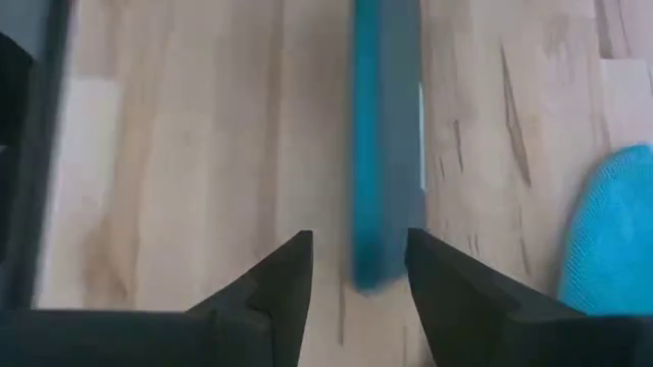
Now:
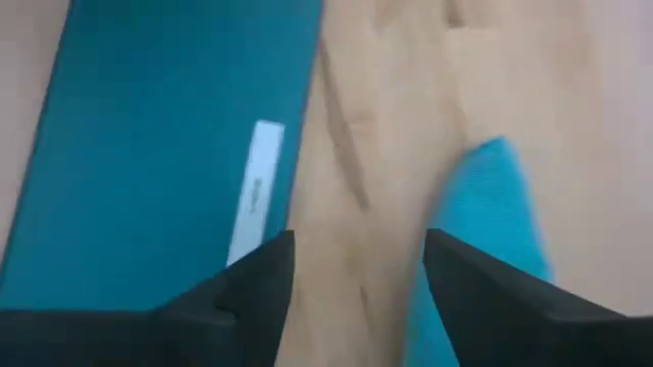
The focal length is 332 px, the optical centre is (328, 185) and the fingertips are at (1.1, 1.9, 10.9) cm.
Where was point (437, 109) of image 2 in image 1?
[589, 120]
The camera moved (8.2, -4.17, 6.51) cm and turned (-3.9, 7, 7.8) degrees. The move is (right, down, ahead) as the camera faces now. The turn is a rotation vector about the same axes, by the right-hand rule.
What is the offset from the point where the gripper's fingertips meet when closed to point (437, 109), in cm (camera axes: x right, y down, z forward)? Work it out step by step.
Match in image 1: (589, 120)
Lens distortion: small
Corrected for the turn = (589, 120) rotated by (3.9, -7, -7.8) degrees = (521, 72)
Shift in x = 521 − 437 = 84 px
Pixels from centre = 521 − 328 = 193 px
Depth = (focal length × move right − pixels from centre × move ahead) / shift = (332 × 8.2 − 193 × 6.51) / 84 = (2722.4 − 1256.43) / 84 = 1465.97 / 84 = 17.5 cm
Right of the camera = (x − centre x) × depth / focal length = (437 − 328) × 17.5 / 332 = 5.7 cm
Down from the camera = (y − centre y) × depth / focal length = (109 − 185) × 17.5 / 332 = -4.0 cm
Offset = (right, down, depth) − fingertips = (5.7, -4.0, 17.5) − (1.1, 1.9, 10.9) = (4.6, -5.9, 6.6) cm
If I closed now, would that point be between the fingertips? no
